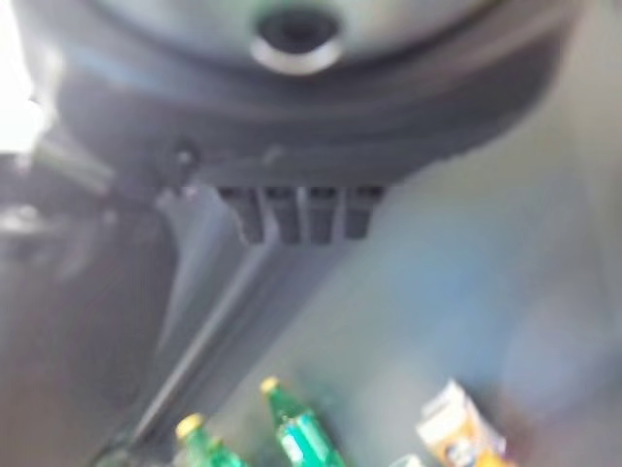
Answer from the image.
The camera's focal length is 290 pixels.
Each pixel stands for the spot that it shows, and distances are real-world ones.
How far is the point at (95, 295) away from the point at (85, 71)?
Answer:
Approx. 0.038 m
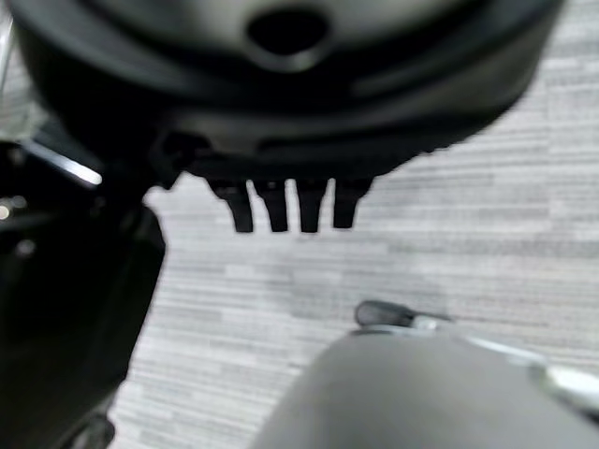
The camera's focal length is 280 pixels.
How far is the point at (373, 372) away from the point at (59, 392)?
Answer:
Approx. 0.123 m
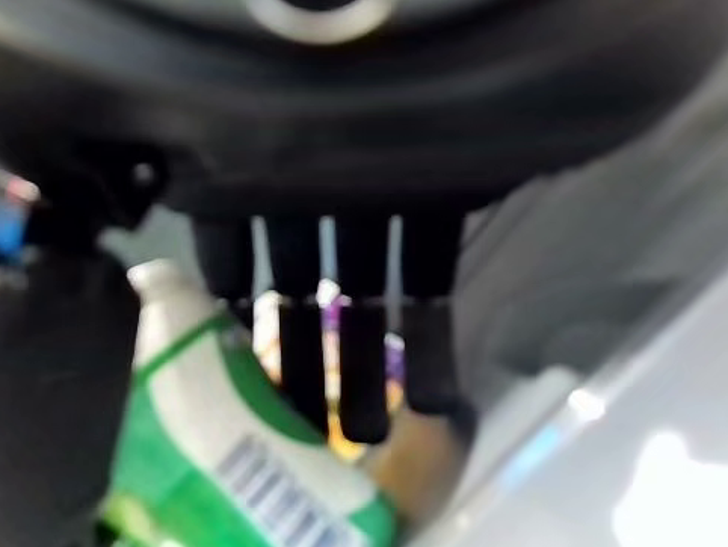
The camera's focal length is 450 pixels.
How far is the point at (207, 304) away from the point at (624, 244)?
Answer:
Approx. 0.078 m
